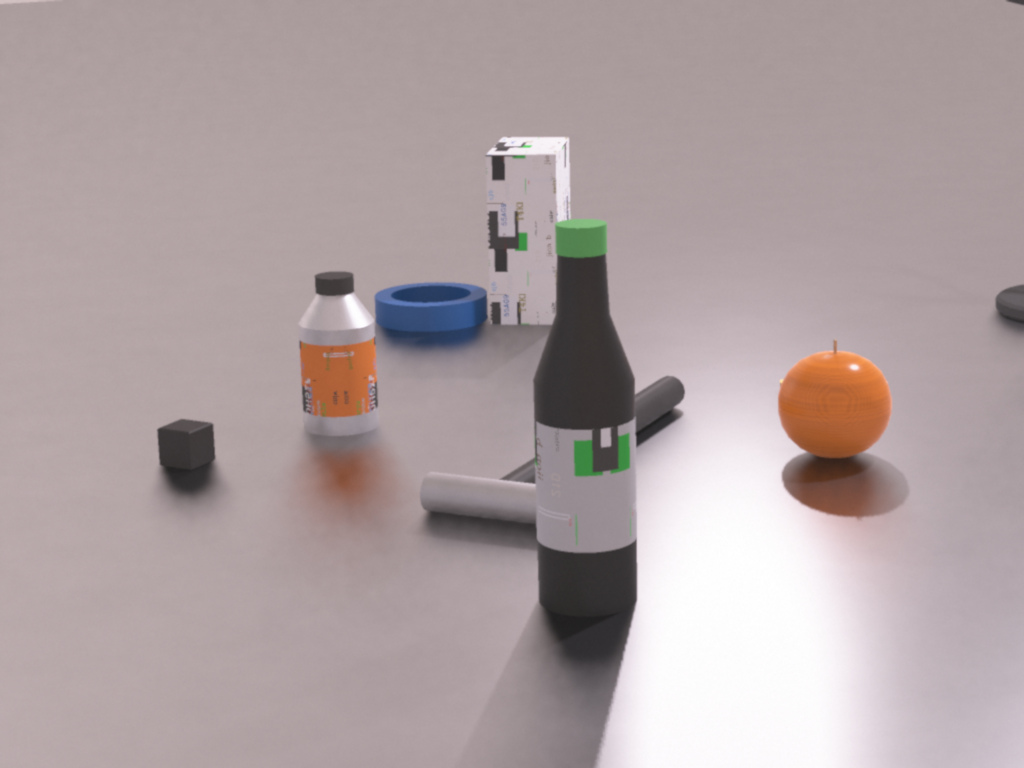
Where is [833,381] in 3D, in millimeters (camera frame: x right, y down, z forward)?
(229, -2, 1570)

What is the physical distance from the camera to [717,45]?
4382 millimetres

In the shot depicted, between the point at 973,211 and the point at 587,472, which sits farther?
the point at 973,211

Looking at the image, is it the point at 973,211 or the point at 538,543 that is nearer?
the point at 538,543

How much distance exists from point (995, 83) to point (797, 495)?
7.606 ft

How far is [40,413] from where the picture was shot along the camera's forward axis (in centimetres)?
178.9

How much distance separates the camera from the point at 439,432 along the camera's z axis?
1.702m

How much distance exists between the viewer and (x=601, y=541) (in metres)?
1.295

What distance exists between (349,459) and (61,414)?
11.29 inches

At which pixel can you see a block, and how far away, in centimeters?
[186,444], 161.6 centimeters

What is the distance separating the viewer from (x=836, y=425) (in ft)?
5.147

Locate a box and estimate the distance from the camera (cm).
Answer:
[525, 226], 202.4 cm

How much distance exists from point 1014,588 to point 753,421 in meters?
0.405

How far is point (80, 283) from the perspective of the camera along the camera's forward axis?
2.289 meters

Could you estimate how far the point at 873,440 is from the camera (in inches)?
62.52

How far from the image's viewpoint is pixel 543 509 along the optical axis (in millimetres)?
1305

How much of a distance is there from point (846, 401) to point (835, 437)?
0.091 ft

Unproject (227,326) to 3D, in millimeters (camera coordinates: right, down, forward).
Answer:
(-268, -54, 2077)

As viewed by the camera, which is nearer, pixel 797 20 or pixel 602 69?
pixel 602 69
